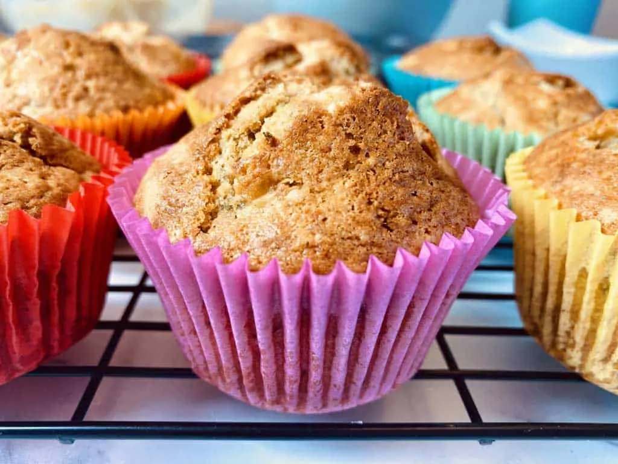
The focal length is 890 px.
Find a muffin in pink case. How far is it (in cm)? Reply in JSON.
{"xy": [309, 241], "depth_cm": 16.2}
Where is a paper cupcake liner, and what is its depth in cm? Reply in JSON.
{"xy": [309, 307], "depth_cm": 16.3}
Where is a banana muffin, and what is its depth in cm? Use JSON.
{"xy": [305, 180], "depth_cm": 16.9}
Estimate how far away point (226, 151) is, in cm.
17.6
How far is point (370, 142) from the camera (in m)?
0.172
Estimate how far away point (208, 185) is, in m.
0.173
